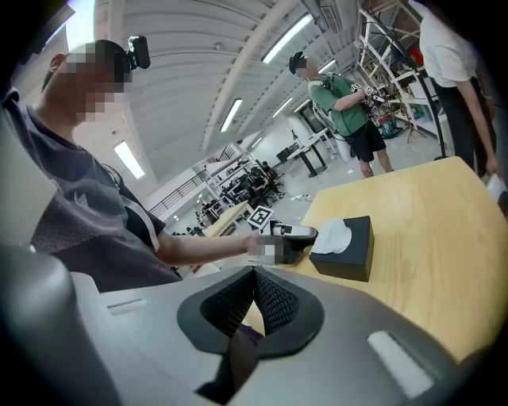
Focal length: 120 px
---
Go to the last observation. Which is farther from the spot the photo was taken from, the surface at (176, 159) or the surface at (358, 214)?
the surface at (176, 159)

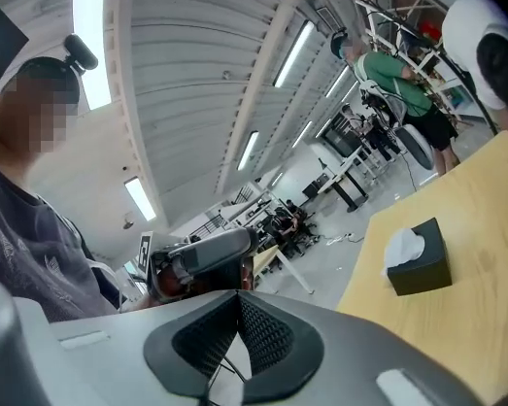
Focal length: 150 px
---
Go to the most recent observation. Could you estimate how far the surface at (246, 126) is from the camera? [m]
2.82 m

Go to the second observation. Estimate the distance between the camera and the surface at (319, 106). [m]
4.54 m

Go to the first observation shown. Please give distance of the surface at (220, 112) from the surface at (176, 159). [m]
1.81 m

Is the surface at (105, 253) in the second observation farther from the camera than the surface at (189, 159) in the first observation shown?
nope

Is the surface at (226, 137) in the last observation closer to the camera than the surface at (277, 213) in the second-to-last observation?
nope

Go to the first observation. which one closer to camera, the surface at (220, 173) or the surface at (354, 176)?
the surface at (354, 176)

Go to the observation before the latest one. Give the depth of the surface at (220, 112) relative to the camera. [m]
2.46 m

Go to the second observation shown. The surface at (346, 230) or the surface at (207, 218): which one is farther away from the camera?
the surface at (207, 218)

